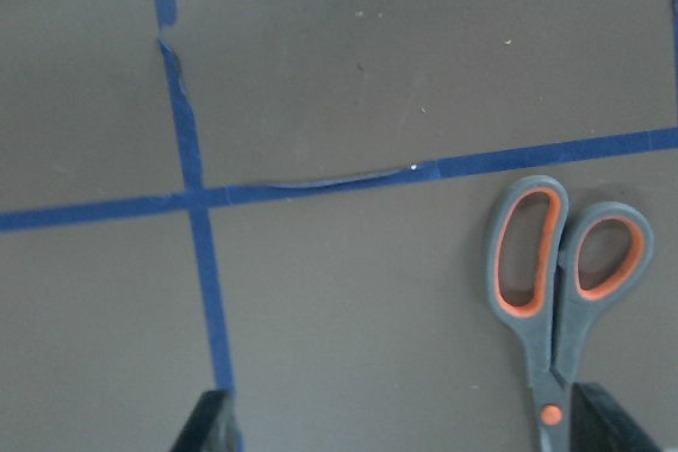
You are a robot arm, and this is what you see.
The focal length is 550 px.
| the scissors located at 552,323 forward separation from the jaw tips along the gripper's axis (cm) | 11.9 |
